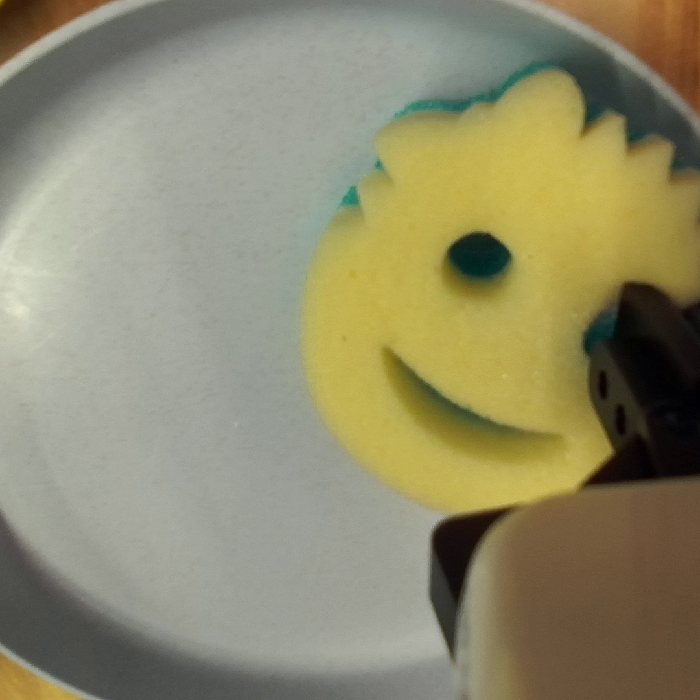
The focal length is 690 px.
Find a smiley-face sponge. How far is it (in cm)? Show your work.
Location: (524, 212)
Endpoints: (377, 476), (608, 112)
Span in the image = √((608 - 377)² + (476 - 112)²) = 431 px
True span ≈ 9.8 cm
Distance = focal length × true span / span in the image = 690 × 9.8 / 431 = 15.7 cm
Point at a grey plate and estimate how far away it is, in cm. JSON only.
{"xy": [135, 514], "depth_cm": 22.3}
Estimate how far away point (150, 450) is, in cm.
21.2
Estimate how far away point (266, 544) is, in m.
0.23
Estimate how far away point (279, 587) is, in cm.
24.6
